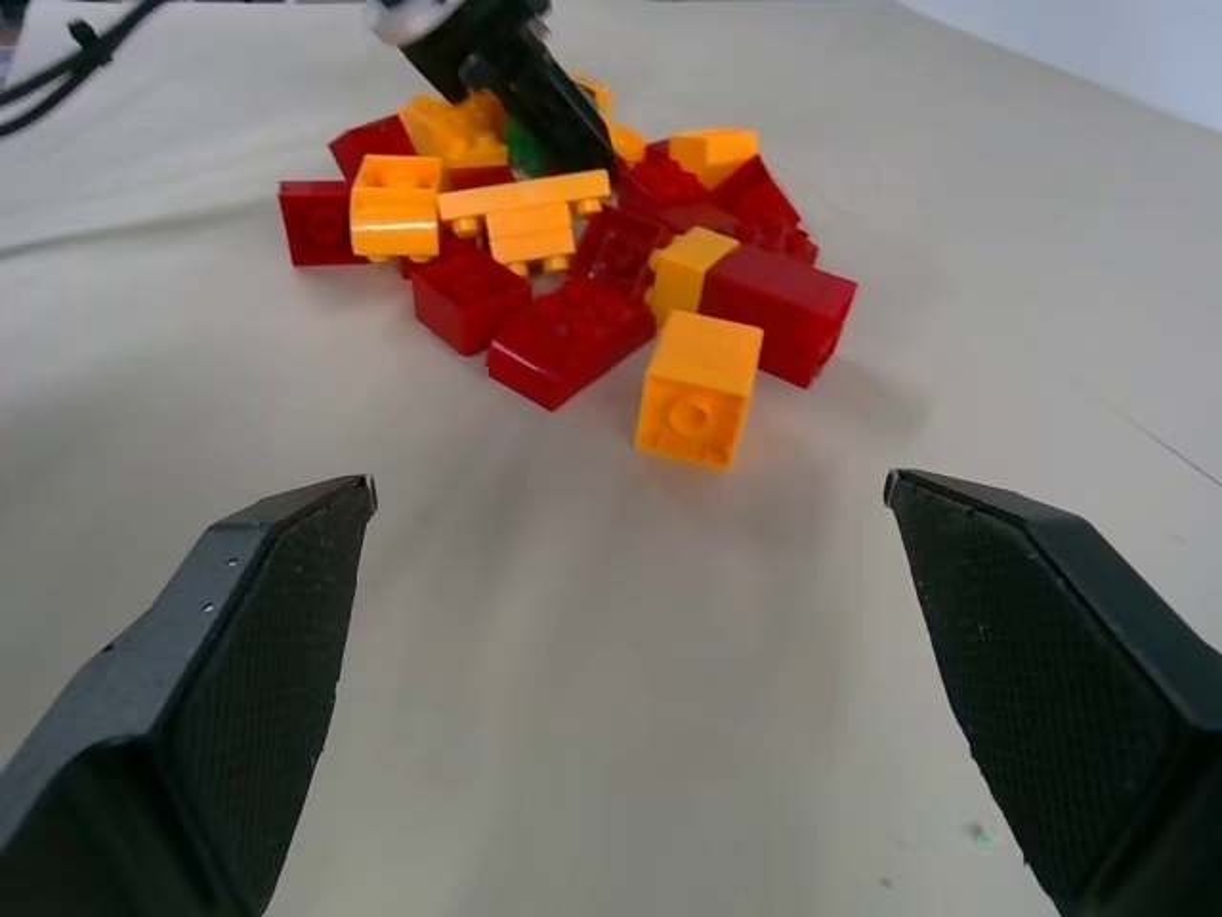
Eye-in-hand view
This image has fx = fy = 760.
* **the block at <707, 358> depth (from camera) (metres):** 0.22
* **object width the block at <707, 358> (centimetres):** 3
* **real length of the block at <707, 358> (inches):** 2
